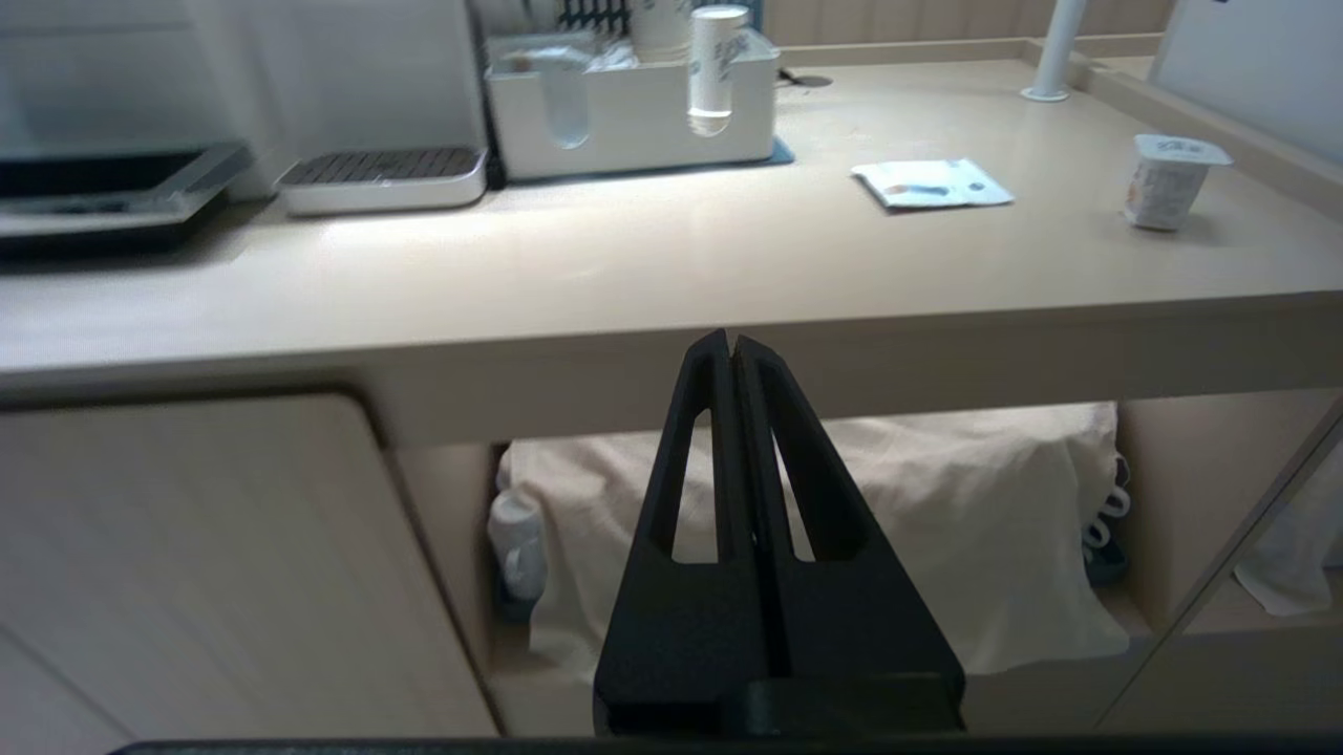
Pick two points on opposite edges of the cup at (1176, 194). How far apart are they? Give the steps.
True size: about 7.7 cm
Edges: (1171, 231), (1186, 137)
Apparent size = sqrt((1186 - 1171)^2 + (231 - 137)^2) = 95 px
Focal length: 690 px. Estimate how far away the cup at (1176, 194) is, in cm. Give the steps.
Distance from the camera = focal length * true size / apparent size = 690 * 7.7 / 95 = 55.9 cm
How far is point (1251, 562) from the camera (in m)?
0.882
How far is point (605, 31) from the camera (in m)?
0.704
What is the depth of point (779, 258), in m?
0.563
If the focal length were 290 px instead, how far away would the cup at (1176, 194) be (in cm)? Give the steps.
Distance from the camera = focal length * true size / apparent size = 290 * 7.7 / 95 = 23.5 cm
